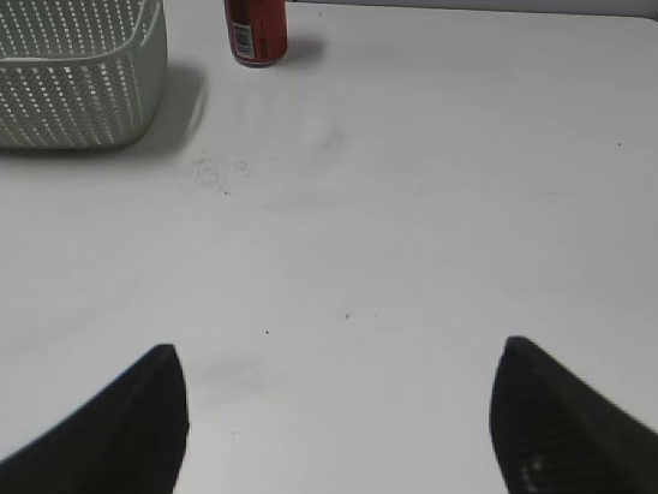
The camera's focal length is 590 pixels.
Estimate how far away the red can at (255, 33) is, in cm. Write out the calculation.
Real size ≈ 5.5 cm
Opposite edges: (228, 33), (287, 33)
Apparent size = 287 − 228 = 59 px
Distance from the camera = focal length × real size ÷ apparent size = 590 × 5.5 ÷ 59 = 55.0 cm
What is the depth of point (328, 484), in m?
0.31
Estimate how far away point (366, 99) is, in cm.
53.9
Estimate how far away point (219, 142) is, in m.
0.50
